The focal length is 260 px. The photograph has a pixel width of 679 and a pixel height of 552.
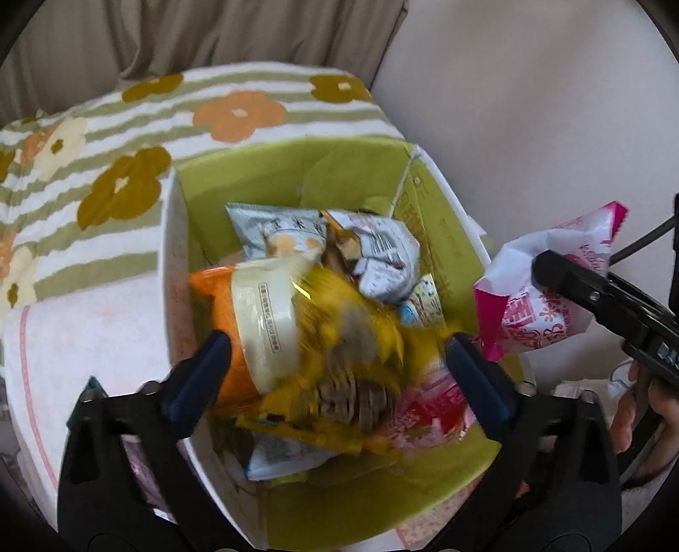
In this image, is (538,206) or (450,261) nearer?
(450,261)

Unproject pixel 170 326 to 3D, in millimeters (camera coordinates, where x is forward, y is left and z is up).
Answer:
(144, 113, -43)

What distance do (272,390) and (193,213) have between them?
178 mm

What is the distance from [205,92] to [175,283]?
35.63 inches

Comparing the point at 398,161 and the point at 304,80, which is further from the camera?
the point at 304,80

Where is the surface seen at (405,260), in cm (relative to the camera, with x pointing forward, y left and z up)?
(25.5, -6.4, 0.1)

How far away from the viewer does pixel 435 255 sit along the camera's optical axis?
0.934 feet

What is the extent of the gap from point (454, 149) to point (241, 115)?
738 millimetres

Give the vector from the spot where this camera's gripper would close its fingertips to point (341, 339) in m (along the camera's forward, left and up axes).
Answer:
(0.034, -0.001, -0.015)

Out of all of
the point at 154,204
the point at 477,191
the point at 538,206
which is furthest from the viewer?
the point at 477,191

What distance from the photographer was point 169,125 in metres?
0.619

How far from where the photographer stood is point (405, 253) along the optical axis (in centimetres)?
25.8

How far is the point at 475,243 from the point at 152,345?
14.44 inches

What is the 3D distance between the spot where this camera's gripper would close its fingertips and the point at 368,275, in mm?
117

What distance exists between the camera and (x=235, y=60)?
82.1 cm

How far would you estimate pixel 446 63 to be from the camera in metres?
0.702

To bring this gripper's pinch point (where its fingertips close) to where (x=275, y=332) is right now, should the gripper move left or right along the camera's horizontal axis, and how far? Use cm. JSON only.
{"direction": "left", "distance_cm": 4.1}

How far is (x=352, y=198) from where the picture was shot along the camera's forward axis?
1.048 feet

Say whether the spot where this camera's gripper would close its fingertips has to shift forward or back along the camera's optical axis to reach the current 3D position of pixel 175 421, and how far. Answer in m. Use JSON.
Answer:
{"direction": "back", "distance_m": 0.073}

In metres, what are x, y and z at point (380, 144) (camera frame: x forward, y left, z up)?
(0.271, -0.045, 0.131)

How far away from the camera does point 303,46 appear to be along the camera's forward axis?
2.875 ft

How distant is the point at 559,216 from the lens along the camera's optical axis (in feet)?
1.774

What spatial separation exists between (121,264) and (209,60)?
3.191 ft

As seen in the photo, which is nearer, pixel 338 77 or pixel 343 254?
pixel 343 254

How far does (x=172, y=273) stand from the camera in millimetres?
166

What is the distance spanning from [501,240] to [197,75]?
1.286 meters

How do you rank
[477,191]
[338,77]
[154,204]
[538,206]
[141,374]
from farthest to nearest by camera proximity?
[338,77]
[477,191]
[538,206]
[154,204]
[141,374]
